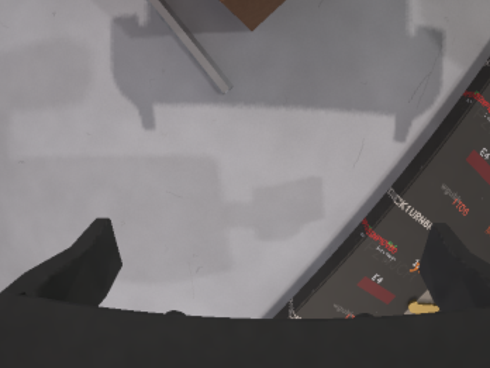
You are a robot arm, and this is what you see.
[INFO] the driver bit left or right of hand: left
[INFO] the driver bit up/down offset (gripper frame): up 7.0 centimeters
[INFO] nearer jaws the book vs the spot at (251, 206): the spot at (251, 206)
